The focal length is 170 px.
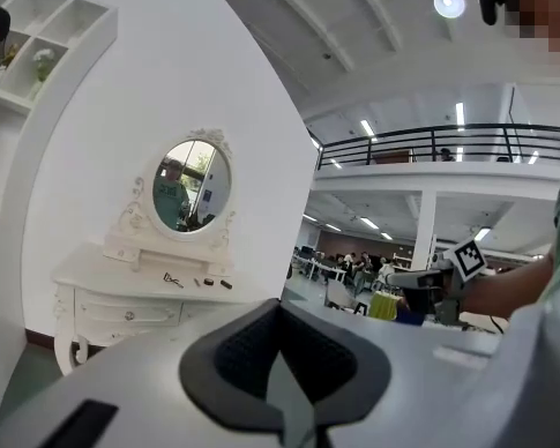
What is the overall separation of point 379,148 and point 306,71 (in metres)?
3.42

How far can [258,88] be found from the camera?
1142 mm

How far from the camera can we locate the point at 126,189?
2.369ft

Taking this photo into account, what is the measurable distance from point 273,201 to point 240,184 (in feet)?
1.08

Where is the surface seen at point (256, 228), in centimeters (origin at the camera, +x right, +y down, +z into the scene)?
(-17.5, 3.1, 131.4)

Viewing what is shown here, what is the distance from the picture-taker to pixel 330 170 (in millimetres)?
3741

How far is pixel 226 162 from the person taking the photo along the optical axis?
42.50 inches

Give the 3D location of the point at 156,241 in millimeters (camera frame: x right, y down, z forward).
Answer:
(-689, 107, 852)

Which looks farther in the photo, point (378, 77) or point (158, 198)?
point (378, 77)

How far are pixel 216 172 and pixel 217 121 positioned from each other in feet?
1.10

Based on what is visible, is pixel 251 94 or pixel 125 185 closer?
pixel 125 185

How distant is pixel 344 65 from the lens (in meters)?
3.72

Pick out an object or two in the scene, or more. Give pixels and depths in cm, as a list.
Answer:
- table (121, 301): 45.3 cm

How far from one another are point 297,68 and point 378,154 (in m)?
3.72

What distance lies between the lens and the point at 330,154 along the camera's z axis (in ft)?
13.64

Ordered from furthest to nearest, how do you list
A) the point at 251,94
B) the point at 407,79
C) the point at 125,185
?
1. the point at 407,79
2. the point at 251,94
3. the point at 125,185

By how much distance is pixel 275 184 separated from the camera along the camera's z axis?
4.549ft

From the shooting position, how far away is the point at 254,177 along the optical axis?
4.048 feet
